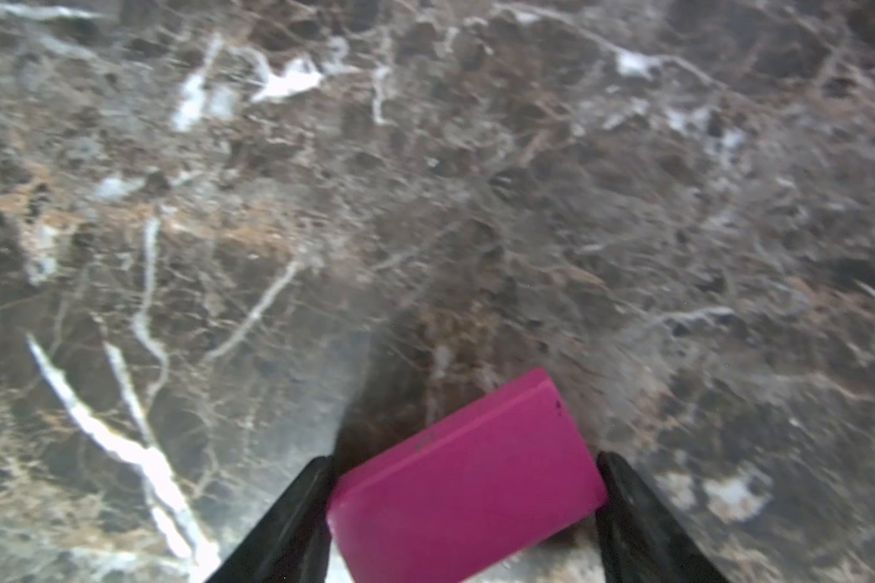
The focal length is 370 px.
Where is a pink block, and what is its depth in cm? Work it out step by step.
Location: (491, 480)
Edges: (344, 557), (578, 433)
Span in the image = √((578 - 344)² + (557 - 433)²) = 265 px
Physical span ≈ 5.8 cm
Depth = focal length · physical span / span in the image = 370 · 5.8 / 265 = 8.1 cm
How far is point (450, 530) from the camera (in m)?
0.082
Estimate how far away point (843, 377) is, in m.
0.099
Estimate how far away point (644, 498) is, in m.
0.077
